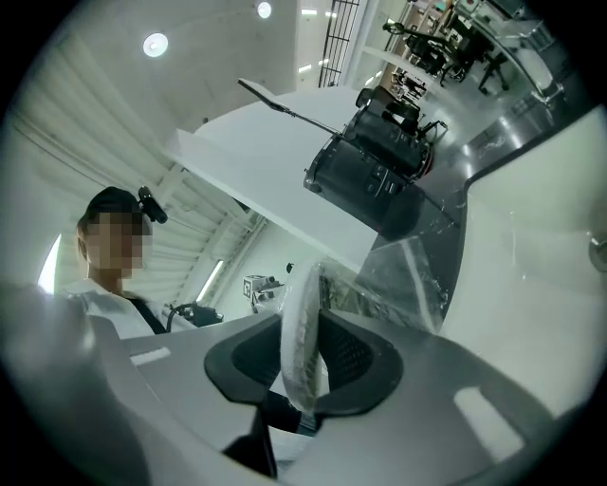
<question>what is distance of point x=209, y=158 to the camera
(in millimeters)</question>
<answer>816</answer>
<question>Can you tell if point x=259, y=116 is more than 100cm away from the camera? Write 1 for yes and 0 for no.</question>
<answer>1</answer>
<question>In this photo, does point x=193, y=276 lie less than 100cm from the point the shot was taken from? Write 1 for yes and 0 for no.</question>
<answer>0</answer>
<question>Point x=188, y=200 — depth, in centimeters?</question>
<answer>177.7</answer>
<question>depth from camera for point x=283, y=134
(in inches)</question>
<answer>70.3</answer>
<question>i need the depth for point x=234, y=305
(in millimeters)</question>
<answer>3822</answer>
